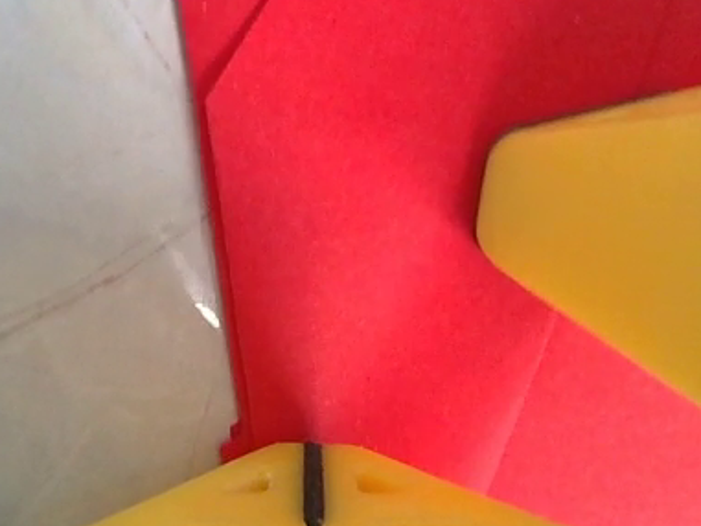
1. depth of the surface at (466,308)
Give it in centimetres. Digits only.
10.1
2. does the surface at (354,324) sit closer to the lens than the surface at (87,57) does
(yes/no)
no
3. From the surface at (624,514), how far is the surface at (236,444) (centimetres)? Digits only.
8.7
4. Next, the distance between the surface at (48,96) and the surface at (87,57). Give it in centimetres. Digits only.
0.5
